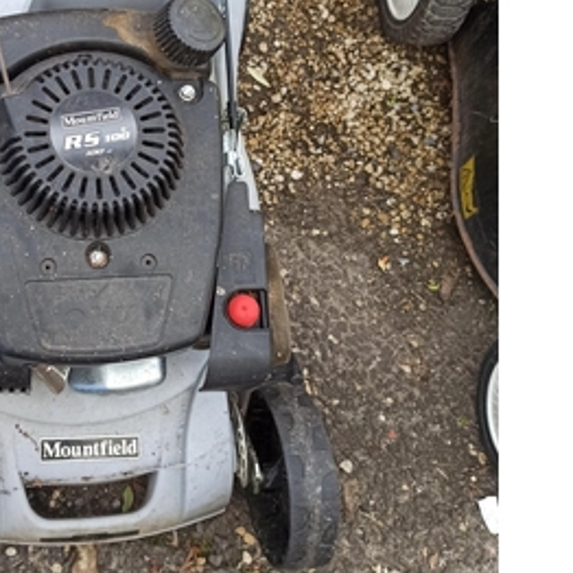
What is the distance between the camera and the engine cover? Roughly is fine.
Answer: Around 1.1 m.
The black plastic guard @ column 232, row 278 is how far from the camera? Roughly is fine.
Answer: Around 1.1 m.
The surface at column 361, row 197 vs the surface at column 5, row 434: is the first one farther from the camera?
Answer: Yes.
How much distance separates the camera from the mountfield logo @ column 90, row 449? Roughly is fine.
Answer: Around 1.3 m.
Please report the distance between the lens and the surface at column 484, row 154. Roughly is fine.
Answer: Around 1.5 m.
